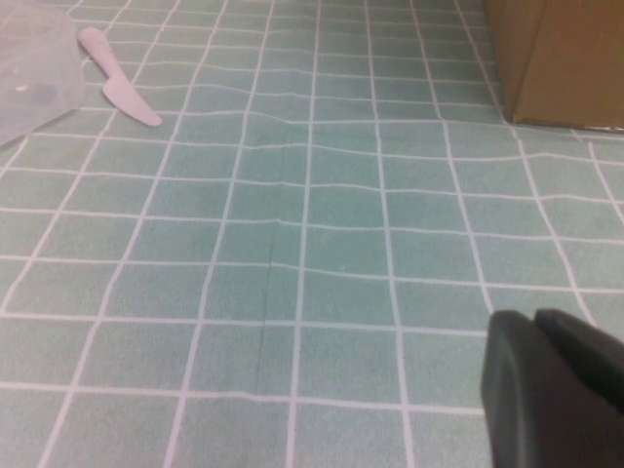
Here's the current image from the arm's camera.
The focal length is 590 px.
Could you estimate how far the surface at (320,168) is from the camera?

Around 38.1 centimetres

i need the depth for the surface at (201,253)

Around 31.9 centimetres

Find the distance between the surface at (571,253) and the camera.

Around 32.0 centimetres

What's the 3D distance the surface at (201,253) to the surface at (482,272)?

Around 14.9 centimetres

What distance separates the surface at (80,175) from the camera?

Around 37.3 centimetres

